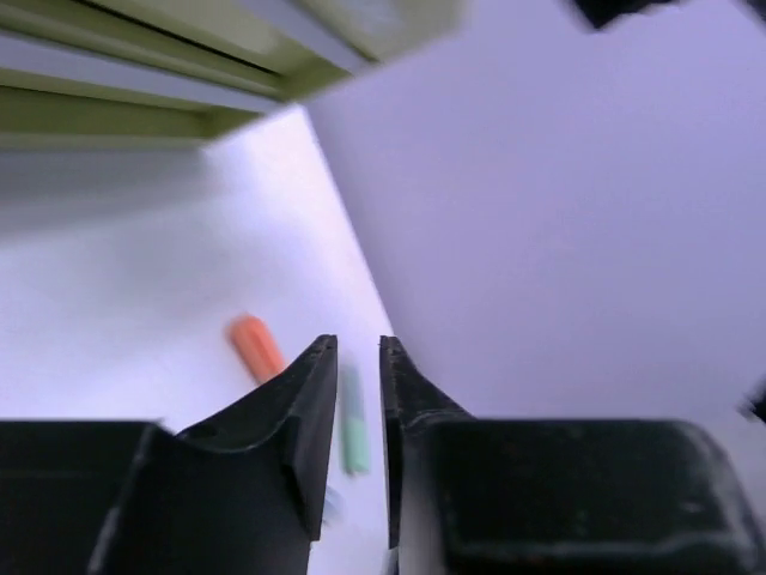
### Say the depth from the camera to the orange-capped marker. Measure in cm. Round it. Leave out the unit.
31

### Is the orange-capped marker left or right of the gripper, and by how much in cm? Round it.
left: 8

